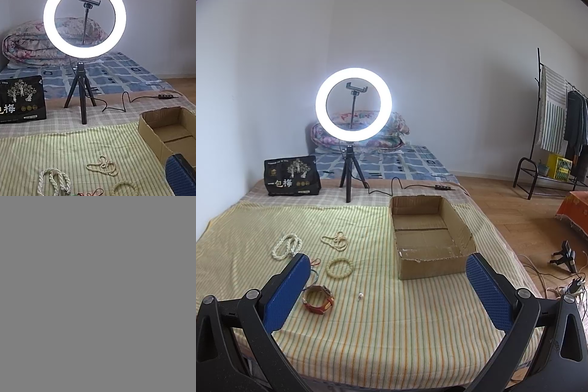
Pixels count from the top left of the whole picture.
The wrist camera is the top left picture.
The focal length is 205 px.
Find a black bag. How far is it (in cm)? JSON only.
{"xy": [11, 100], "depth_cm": 65.5}
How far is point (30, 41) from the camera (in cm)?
130.2
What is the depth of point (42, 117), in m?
0.687
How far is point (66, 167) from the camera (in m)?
0.470
